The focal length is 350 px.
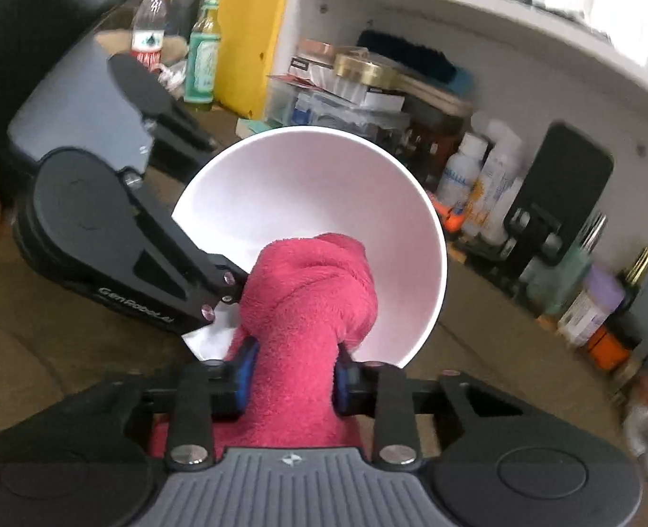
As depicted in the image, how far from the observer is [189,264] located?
0.461ft

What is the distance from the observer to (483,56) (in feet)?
1.254

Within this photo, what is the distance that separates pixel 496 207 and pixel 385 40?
0.924ft

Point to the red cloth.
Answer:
(306,290)

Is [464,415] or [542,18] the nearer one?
[464,415]

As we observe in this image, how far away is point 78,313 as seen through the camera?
175 millimetres

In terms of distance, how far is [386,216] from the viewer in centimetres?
18.3

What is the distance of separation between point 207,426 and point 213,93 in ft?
1.916

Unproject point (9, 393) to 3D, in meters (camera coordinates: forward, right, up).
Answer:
(0.120, -0.156, -0.065)

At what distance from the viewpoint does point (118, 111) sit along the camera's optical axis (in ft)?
0.412

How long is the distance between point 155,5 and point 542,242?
27.53 inches

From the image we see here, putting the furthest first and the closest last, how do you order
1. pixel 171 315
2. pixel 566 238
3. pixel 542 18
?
pixel 566 238 > pixel 542 18 > pixel 171 315

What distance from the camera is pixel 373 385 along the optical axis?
9.3 centimetres

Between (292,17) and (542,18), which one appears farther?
(292,17)

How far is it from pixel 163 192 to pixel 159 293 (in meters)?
0.209

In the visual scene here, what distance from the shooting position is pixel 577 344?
0.277 metres

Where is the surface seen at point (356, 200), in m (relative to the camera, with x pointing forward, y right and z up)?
(0.188, 0.017, 0.033)

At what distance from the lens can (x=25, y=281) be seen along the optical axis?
0.577 feet
